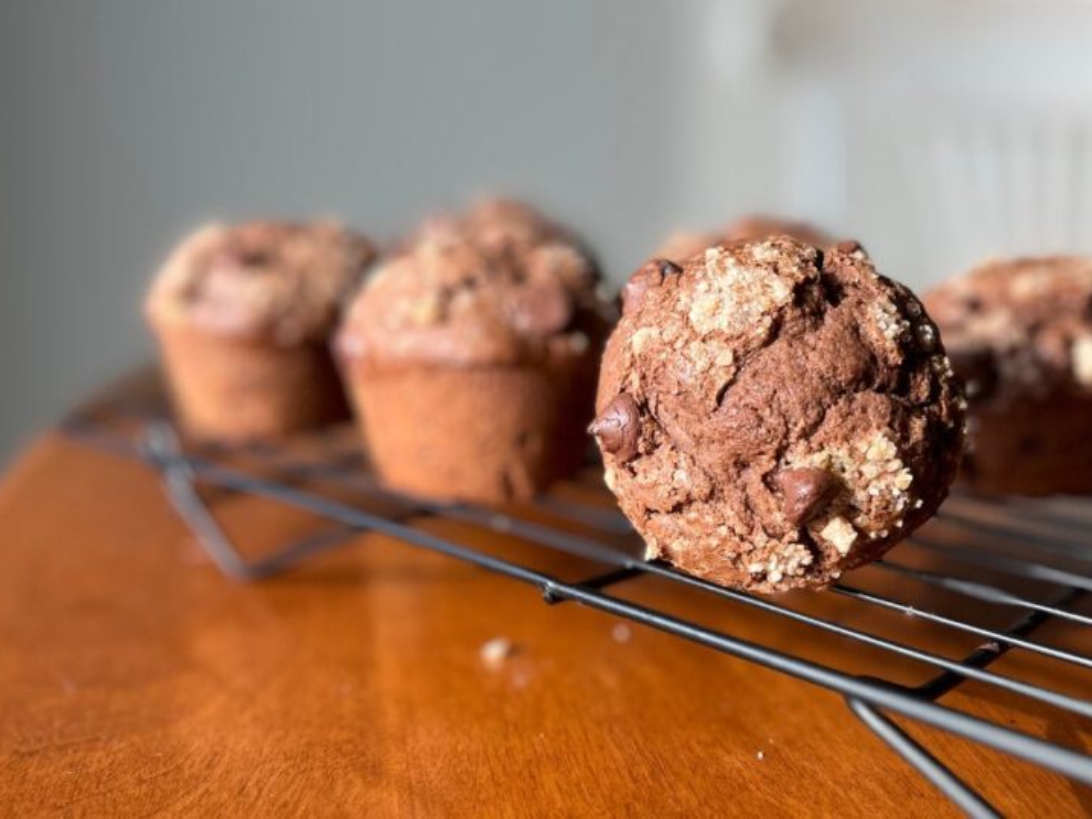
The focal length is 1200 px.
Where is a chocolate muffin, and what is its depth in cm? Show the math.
Pixel: (775, 414)
Edges: (600, 379), (960, 448)
Apparent size = sqrt((960 - 600)^2 + (448 - 379)^2) = 367 px
Actual size ≈ 7.2 cm
Distance from the camera = focal length * actual size / apparent size = 1200 * 7.2 / 367 = 23.5 cm
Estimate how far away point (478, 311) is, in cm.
34.1
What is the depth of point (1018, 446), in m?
0.34
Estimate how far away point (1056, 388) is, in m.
0.33
